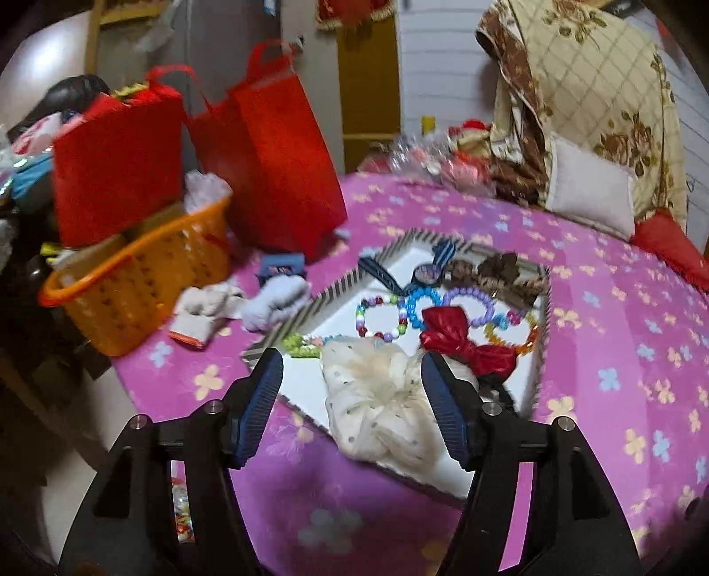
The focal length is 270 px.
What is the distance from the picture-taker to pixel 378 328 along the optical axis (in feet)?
0.950

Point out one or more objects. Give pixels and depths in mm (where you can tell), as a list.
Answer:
- red bow (461,339): 242 mm
- floral quilt (597,97)
- small blue box (281,265): 376 mm
- blue striped ribbon (443,254)
- cream tulle scrunchie (377,398): 168 mm
- orange basket (132,283): 253 mm

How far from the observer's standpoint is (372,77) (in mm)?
1052

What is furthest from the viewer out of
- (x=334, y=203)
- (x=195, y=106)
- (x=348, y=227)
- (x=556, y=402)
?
(x=195, y=106)

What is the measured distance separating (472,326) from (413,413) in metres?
0.160

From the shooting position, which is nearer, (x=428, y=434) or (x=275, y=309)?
(x=428, y=434)

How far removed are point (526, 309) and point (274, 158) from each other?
0.357m

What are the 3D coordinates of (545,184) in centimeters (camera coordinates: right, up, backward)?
(70.8, 38.5, -75.6)

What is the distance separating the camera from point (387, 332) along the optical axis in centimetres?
28.4

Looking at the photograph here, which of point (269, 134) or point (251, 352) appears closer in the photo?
point (251, 352)

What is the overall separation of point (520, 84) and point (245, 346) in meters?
1.138

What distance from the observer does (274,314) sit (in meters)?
0.286

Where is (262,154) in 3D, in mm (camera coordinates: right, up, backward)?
(-104, 159, -280)

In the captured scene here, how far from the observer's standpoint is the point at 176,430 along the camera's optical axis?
6.3 centimetres

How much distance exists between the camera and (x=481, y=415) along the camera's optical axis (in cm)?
6.8

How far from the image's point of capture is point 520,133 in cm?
74.9

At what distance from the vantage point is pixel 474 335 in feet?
0.889

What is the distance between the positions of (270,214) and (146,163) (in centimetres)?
19.1
